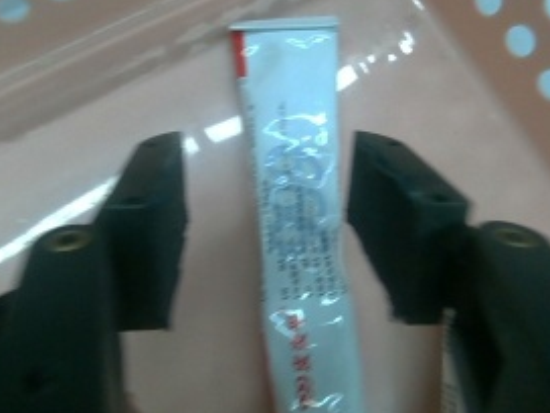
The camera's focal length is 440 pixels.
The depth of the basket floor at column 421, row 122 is 0.140 meters.
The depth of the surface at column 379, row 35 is 0.145 meters.
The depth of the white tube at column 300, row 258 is 0.120 meters.
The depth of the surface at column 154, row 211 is 0.081 meters.
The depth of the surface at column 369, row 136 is 0.104 meters.
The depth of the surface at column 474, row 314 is 0.075 meters.
